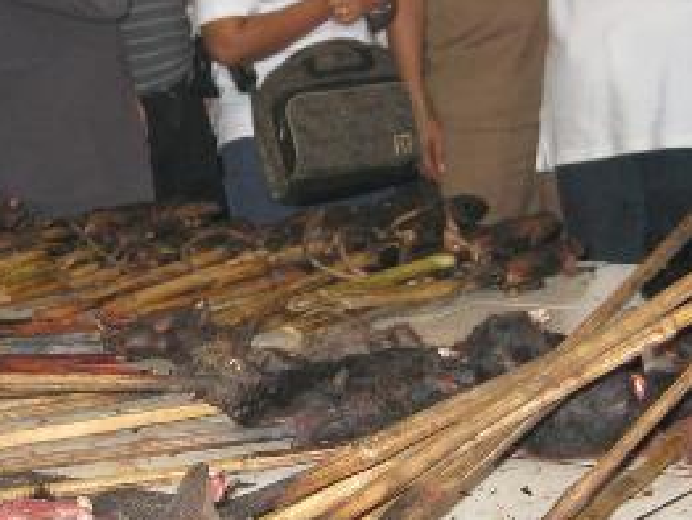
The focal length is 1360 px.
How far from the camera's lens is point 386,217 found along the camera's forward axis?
4.37 metres

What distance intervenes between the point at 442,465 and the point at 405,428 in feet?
0.39

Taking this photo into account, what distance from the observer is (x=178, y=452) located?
8.29 feet

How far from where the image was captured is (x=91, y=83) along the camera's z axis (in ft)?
16.1

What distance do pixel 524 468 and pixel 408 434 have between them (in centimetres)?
50

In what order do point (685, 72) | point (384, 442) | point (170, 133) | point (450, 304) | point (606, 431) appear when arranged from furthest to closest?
1. point (170, 133)
2. point (685, 72)
3. point (450, 304)
4. point (606, 431)
5. point (384, 442)

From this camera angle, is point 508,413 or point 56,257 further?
point 56,257

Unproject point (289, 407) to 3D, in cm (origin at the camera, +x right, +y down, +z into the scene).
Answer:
(-11, 29, 270)

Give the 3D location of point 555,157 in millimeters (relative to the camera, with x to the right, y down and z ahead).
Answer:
(752, -372, 4941)

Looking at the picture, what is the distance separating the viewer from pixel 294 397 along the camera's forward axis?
271 centimetres

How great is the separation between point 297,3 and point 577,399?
290 centimetres

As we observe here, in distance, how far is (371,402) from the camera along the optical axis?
8.49 feet

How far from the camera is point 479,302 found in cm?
380

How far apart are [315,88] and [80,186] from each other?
38.5 inches

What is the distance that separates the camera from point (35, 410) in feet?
9.09

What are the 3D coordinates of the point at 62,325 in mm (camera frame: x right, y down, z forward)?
(-750, 174, 3559)

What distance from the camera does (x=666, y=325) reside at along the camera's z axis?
6.75 ft

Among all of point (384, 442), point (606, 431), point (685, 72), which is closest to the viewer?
point (384, 442)

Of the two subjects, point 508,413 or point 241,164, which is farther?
point 241,164

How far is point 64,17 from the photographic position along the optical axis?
4795 mm

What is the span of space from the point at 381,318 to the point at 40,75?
1829mm

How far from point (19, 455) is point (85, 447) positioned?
12 cm
